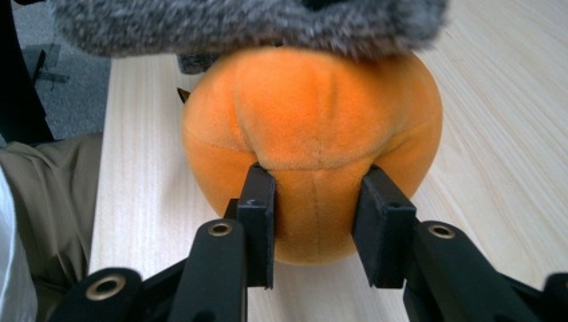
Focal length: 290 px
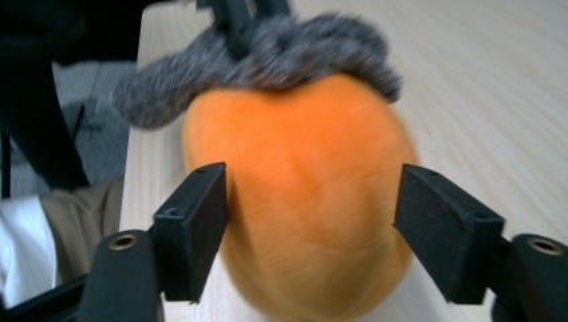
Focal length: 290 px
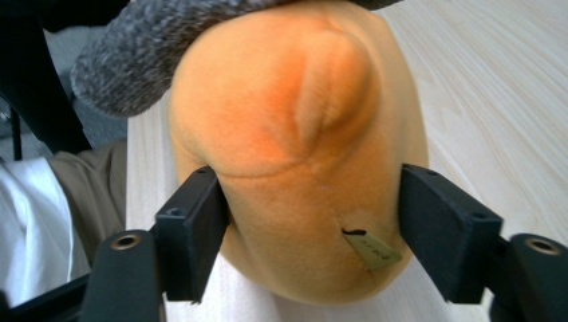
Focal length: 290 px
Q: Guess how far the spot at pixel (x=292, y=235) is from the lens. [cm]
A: 8.2
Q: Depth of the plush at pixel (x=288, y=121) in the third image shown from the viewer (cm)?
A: 7.2
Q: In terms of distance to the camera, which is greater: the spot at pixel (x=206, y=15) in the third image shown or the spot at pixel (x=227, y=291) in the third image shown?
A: spot at pixel (x=227, y=291) in the third image shown
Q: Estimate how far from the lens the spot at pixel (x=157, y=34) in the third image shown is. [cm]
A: 10.7
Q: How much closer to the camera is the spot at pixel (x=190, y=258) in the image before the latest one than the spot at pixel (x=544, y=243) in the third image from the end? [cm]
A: 12.7
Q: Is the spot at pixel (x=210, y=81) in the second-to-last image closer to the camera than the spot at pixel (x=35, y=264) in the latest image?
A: Yes
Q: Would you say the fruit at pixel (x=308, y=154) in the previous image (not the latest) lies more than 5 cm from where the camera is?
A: Yes
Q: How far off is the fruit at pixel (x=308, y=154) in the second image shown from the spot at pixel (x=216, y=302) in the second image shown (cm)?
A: 11.3
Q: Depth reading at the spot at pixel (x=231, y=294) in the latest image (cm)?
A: 16.5
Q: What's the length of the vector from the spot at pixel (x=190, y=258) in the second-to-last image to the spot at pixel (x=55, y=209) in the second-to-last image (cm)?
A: 30.5
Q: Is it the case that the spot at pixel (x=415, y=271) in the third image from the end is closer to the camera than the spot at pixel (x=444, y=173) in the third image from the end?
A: Yes
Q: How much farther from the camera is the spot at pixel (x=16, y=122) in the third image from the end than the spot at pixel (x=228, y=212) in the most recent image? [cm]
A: 30.1
